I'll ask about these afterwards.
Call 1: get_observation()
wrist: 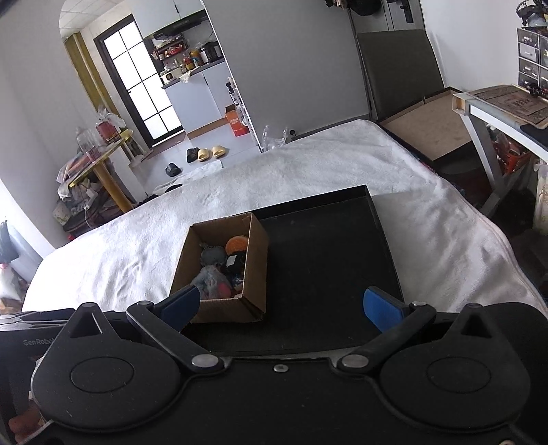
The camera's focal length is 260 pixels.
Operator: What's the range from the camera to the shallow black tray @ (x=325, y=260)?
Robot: 18.3 inches
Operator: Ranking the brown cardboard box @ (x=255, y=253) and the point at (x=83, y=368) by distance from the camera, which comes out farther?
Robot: the brown cardboard box @ (x=255, y=253)
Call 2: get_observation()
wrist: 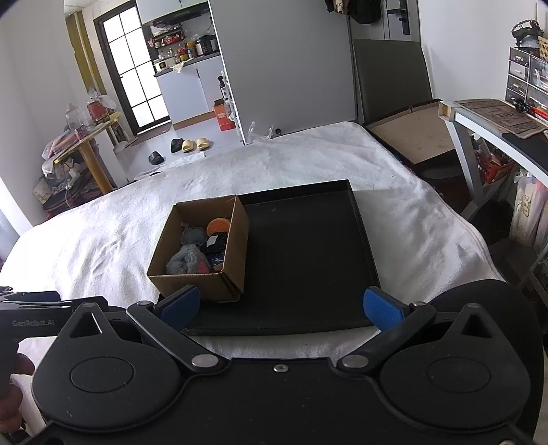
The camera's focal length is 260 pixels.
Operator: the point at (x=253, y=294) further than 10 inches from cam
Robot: yep
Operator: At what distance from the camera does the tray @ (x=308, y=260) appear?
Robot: 18.0 inches
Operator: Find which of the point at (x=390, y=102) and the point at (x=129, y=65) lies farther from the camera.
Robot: the point at (x=129, y=65)
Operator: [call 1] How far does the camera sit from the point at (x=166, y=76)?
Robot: 85.1 inches
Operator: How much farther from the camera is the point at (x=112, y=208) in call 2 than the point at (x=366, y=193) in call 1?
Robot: 9.2 inches
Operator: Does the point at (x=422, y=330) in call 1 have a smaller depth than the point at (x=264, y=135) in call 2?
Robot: yep
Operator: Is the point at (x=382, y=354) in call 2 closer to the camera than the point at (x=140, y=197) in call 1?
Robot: yep
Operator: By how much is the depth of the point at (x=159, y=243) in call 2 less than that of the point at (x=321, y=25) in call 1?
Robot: 31.6 inches
